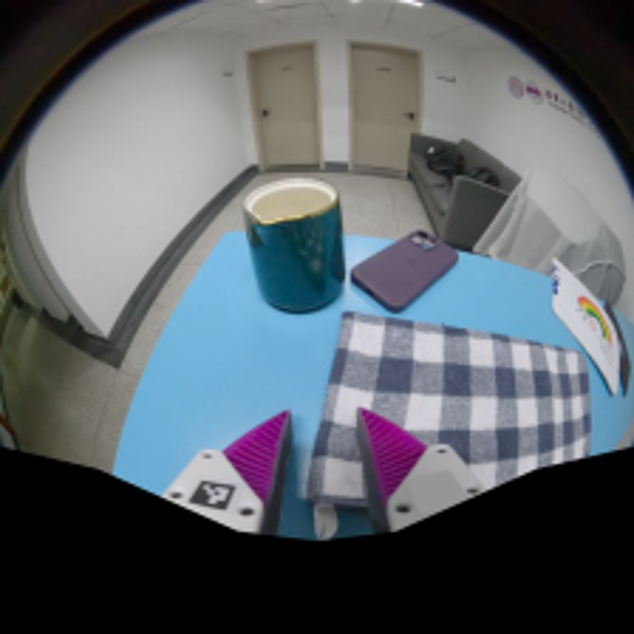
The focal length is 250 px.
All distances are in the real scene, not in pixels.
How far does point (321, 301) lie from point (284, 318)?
0.045 m

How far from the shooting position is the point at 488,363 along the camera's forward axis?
0.675ft

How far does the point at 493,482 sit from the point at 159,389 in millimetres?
339

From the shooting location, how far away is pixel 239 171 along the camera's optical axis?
9.479 feet

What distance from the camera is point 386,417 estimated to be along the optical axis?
0.607 ft

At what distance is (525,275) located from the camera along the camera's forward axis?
31.2cm

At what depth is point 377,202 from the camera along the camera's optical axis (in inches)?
91.79

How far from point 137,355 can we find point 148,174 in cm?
141.0

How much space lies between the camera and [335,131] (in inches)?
103.52

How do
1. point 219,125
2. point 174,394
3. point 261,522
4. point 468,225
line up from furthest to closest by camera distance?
point 219,125
point 468,225
point 174,394
point 261,522

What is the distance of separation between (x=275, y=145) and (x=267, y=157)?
0.240 m

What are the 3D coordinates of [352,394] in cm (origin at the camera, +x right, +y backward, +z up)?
(2.9, -19.7, -6.5)

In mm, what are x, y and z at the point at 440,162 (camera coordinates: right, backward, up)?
(1250, -1927, 1565)

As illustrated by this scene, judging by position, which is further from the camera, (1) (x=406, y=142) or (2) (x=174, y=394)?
(1) (x=406, y=142)

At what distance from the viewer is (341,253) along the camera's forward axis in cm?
24.4

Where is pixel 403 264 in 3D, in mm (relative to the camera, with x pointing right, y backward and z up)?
(111, -302, 67)

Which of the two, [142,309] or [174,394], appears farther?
[142,309]

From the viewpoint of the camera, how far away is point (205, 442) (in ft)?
0.607

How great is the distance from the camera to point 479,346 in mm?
219

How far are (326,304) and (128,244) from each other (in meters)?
1.869

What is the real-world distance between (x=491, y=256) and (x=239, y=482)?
1407 millimetres

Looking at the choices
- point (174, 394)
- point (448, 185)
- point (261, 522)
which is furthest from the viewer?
point (448, 185)

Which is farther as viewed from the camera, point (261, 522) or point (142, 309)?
point (142, 309)
